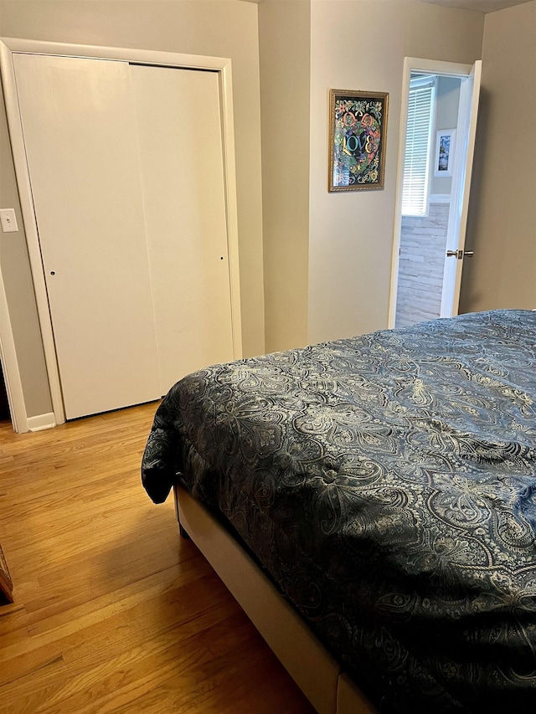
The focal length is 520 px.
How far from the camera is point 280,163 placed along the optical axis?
10.7ft

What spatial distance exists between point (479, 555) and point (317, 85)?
8.96ft

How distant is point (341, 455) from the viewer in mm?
1241

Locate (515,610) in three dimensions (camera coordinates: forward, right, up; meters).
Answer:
(0.84, 0.40, -0.41)

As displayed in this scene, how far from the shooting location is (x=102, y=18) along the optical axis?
2723mm

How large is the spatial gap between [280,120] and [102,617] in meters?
2.81

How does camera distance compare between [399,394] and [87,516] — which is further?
[87,516]

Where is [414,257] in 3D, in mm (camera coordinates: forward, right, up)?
(4730, 1340, 914)

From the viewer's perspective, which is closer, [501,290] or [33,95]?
[33,95]

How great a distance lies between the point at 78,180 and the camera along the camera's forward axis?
287cm

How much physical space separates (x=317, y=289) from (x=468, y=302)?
1454mm

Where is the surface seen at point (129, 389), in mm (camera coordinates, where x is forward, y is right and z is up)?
(3350, -900, -212)

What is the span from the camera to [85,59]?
8.96ft

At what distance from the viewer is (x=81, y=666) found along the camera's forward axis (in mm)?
1579

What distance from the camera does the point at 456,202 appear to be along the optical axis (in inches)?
139

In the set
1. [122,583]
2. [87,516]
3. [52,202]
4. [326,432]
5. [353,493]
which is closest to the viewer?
[353,493]

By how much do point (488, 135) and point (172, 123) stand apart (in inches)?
86.7

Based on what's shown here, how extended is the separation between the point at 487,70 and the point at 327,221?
1670 millimetres

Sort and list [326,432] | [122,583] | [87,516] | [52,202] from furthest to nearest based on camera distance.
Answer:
[52,202] → [87,516] → [122,583] → [326,432]

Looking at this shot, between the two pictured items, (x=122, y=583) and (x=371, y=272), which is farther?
(x=371, y=272)

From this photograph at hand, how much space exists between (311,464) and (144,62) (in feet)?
8.69

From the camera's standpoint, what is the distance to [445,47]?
3348 millimetres

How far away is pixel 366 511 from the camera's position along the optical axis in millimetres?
1078
